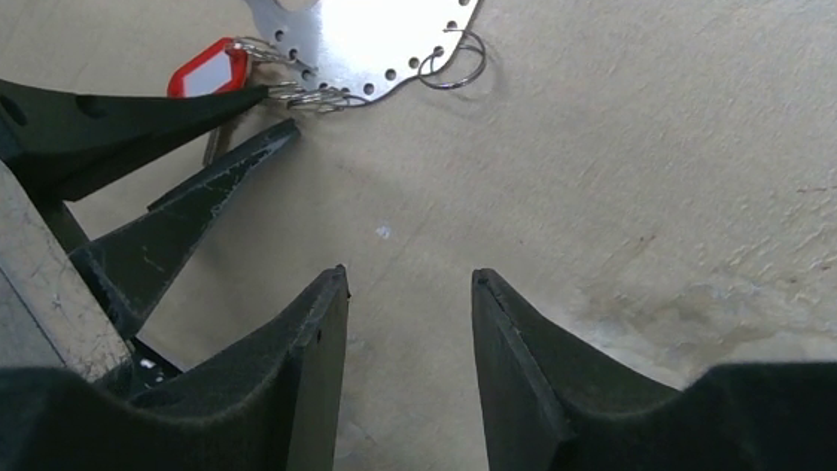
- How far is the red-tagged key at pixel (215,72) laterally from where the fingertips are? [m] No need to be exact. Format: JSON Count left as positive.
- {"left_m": 0.07}
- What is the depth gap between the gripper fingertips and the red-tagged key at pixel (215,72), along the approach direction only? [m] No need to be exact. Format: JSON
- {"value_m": 0.12}
